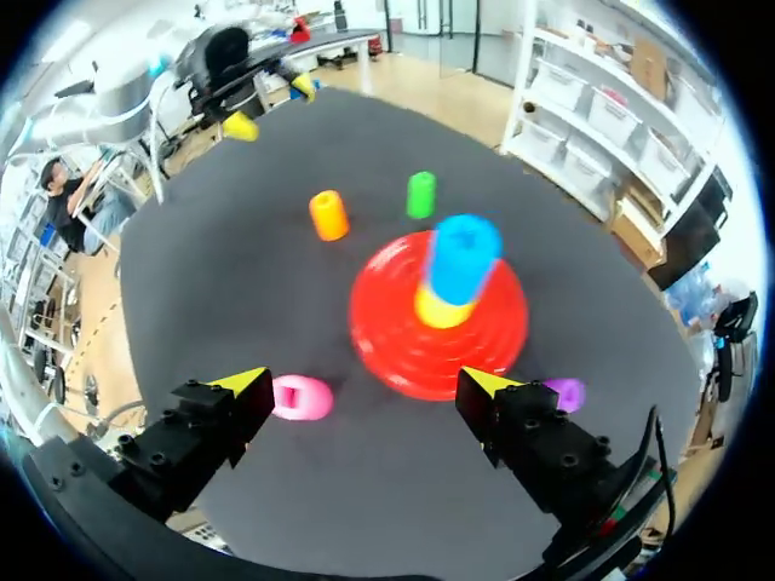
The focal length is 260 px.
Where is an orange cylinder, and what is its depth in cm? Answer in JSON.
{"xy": [327, 208], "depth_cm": 25.7}
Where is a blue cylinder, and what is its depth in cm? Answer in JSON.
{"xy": [466, 245], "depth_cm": 13.8}
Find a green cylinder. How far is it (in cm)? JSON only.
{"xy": [420, 190], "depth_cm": 26.9}
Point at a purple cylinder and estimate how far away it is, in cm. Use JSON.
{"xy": [569, 387], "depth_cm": 15.2}
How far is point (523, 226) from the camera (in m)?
0.29
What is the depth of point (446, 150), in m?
0.37
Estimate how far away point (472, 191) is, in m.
0.32
